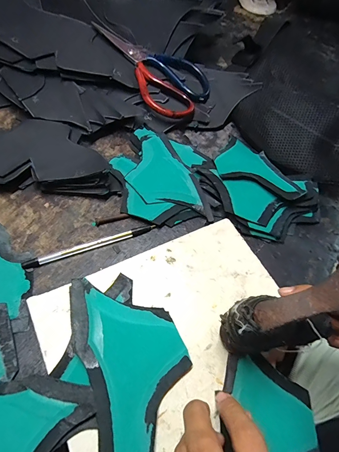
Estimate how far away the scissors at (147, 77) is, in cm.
41.4
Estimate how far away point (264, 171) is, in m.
0.361
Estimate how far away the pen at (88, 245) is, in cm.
31.0
